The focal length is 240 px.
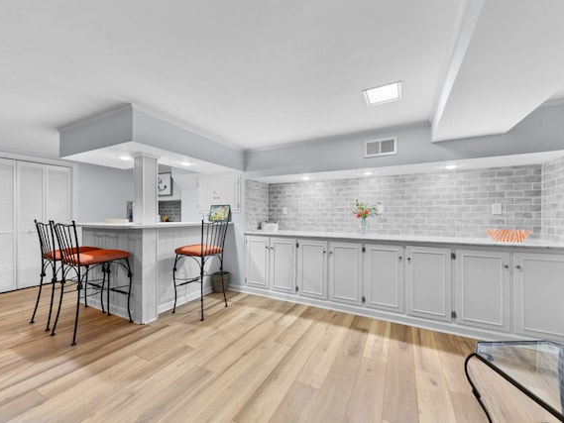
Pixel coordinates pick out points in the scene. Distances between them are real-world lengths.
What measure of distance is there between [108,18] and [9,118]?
2442 mm

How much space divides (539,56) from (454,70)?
1.22ft

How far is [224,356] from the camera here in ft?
6.71

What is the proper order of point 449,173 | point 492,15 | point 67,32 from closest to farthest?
point 492,15 → point 67,32 → point 449,173

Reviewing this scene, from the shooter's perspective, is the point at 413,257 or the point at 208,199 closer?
the point at 413,257

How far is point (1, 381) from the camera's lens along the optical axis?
1.79 metres

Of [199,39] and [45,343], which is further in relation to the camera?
[45,343]

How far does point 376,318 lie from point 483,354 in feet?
4.94

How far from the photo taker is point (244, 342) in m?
2.26

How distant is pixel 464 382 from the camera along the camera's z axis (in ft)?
5.36

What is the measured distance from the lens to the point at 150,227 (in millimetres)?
2759

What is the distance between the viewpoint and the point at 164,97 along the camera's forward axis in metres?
2.26

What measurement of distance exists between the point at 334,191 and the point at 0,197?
5093 mm

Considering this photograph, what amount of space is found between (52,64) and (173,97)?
78 centimetres

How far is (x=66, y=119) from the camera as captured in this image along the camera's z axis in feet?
9.17

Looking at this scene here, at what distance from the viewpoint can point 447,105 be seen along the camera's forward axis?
5.69ft

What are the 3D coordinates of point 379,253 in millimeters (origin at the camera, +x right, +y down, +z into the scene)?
(1148, 489, 2762)

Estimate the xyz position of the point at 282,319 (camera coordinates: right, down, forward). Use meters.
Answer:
(0.02, 1.24, 2.76)

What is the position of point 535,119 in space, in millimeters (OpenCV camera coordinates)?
(2377, -861, 2116)

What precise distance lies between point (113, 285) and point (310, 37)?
3.32 metres

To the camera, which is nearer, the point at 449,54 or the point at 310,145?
the point at 449,54

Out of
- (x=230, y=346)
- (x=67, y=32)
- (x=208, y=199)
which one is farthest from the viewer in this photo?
(x=208, y=199)

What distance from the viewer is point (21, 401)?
1598mm
